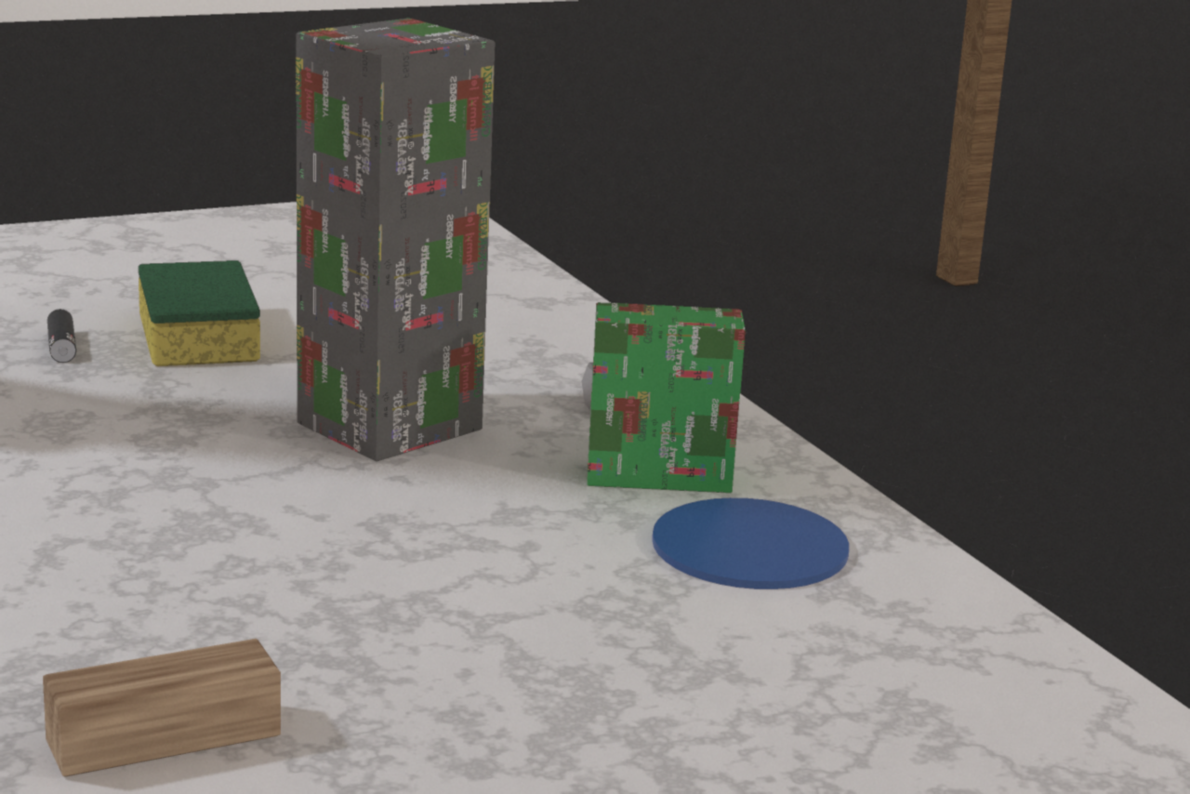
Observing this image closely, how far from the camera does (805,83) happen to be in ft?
16.14

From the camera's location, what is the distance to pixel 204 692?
0.76 m

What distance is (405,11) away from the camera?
549.3 centimetres

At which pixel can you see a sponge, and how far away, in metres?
(198,313), 1.133 metres

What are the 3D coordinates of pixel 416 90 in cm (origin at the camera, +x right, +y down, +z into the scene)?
(-8.3, -14.3, 97.9)

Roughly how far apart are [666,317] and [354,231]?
15.5 cm

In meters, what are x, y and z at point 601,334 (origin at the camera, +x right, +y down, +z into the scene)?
(0.003, -0.030, 0.988)

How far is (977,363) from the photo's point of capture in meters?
3.15

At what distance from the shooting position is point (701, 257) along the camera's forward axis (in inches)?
141.17

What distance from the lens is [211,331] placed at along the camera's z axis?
113.8 centimetres

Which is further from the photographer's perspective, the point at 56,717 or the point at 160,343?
the point at 160,343

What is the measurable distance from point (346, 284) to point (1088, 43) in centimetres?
483.9

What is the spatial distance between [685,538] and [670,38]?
4.49 meters

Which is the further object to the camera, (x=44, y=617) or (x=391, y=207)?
(x=391, y=207)

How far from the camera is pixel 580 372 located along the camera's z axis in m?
1.16

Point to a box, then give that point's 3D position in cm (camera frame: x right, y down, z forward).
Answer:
(665,397), at (3.3, 0.0, 99.9)

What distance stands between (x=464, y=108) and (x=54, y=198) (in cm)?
287.1

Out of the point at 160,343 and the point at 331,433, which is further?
the point at 160,343

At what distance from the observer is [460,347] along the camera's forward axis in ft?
3.44
